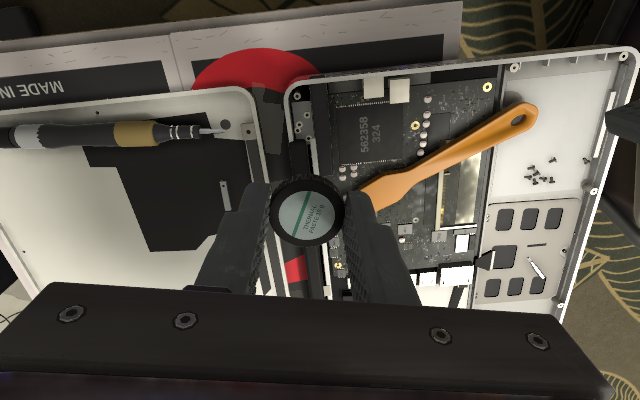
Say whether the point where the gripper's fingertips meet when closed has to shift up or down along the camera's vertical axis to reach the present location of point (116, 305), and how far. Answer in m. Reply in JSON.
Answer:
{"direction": "down", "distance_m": 0.018}

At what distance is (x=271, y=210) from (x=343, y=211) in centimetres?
3.2

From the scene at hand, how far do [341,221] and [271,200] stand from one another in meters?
0.033

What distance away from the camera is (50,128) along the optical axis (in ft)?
0.781

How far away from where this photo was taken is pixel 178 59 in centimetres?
23.4

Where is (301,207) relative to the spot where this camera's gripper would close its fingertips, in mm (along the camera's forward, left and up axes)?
(-9, 2, -1)

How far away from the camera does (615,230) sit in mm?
560

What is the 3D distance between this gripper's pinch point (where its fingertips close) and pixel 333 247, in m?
0.132

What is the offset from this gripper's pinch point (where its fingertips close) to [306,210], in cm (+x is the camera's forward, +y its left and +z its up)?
(-0.8, 0.0, -0.2)

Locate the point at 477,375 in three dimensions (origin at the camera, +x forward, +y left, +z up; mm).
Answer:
(64, -29, -32)

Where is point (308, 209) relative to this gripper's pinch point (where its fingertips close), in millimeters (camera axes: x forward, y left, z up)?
(-9, -1, -2)

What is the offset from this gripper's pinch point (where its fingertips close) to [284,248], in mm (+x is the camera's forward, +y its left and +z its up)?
(143, 25, -40)

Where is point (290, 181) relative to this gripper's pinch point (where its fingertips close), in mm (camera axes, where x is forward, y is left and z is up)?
(-11, 7, 11)

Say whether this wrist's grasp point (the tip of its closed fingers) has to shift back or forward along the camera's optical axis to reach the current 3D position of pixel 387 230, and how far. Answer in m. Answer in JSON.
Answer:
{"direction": "back", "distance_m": 0.033}

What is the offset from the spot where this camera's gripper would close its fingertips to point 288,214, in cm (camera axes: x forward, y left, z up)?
(-0.8, 0.8, -0.4)

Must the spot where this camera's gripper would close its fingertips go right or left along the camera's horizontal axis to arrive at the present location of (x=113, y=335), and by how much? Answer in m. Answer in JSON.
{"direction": "left", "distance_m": 0.031}

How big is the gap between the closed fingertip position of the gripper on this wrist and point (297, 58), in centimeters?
12.2

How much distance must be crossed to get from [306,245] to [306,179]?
0.108ft

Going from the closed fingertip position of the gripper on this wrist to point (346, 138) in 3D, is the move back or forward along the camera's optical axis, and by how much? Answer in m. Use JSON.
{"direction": "forward", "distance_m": 0.082}

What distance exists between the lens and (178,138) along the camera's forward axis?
0.244m
